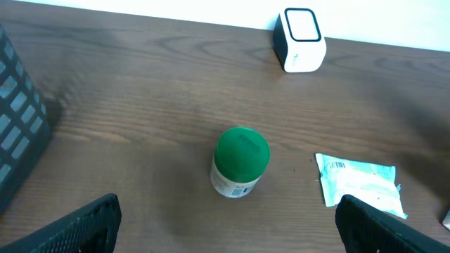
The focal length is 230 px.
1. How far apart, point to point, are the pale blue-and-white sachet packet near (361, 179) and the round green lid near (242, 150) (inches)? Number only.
8.1
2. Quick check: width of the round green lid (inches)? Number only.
2.5
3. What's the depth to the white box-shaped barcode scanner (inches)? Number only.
18.0
